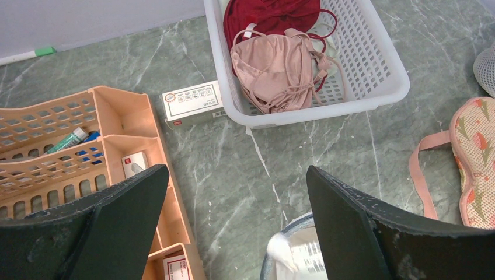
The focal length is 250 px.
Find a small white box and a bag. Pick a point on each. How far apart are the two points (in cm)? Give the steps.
Small white box: pixel (135, 163), depth: about 35.9 cm
Bag: pixel (470, 134), depth: about 37.8 cm
Offset in the image plane: about 50.1 cm
Depth offset = 37.8 - 35.9 = 1.9 cm
Distance = sqrt(offset in the image plane^2 + depth offset^2) = sqrt(50.1^2 + 1.9^2) = 50.1 cm
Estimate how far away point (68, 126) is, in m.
0.397
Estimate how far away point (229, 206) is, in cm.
38.2
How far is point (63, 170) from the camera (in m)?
0.360
